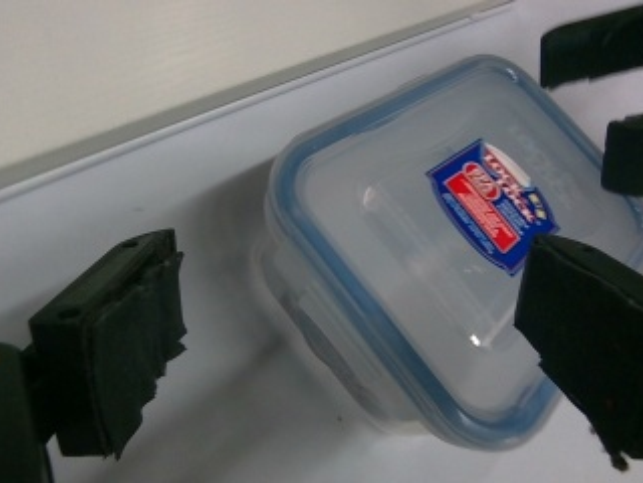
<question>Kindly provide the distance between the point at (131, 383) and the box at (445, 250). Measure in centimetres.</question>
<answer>8.0</answer>
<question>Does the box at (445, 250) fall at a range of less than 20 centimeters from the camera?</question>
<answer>Yep.</answer>
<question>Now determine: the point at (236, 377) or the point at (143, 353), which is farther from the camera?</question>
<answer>point at (236, 377)</answer>
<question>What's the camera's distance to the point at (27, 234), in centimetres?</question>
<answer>12.8</answer>
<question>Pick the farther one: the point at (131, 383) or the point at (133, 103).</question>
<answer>point at (133, 103)</answer>
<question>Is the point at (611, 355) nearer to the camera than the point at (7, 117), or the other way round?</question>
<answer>point at (611, 355)</answer>
